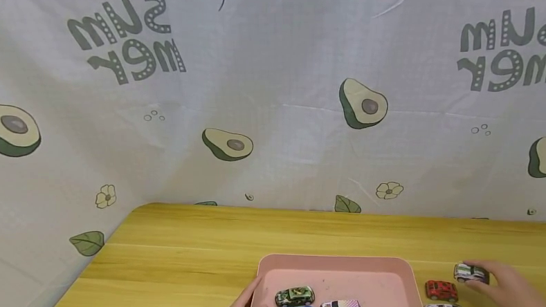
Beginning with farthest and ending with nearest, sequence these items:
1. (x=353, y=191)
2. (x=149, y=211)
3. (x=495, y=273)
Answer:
(x=149, y=211) > (x=353, y=191) > (x=495, y=273)

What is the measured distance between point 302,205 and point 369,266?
22.0cm

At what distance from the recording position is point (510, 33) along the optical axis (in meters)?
0.464

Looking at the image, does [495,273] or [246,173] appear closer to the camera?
[495,273]

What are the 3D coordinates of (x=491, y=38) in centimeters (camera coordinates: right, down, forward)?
(33.4, -19.5, 47.8)

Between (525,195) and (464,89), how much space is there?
0.988ft

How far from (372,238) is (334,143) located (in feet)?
0.755

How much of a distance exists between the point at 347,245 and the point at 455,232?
0.241 m

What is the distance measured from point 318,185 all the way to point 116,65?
425 millimetres

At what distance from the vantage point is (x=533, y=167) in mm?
562

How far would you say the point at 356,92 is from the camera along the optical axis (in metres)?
0.549

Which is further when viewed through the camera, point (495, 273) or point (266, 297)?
point (266, 297)

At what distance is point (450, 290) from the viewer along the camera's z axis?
48.7cm

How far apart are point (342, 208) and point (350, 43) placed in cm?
38.5

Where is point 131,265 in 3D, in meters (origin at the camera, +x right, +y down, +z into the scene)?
(-0.262, 0.234, 0.620)

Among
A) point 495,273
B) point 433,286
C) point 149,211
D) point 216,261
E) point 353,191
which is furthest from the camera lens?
point 149,211

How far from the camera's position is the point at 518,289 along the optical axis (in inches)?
15.40

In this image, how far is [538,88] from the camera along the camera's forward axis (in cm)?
48.8

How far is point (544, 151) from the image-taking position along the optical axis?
1.781 ft

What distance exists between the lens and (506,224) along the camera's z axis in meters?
0.633

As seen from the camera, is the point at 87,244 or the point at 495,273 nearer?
the point at 495,273

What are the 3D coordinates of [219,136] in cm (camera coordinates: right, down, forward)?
(-10.0, -3.3, 63.7)

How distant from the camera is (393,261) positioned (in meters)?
0.558
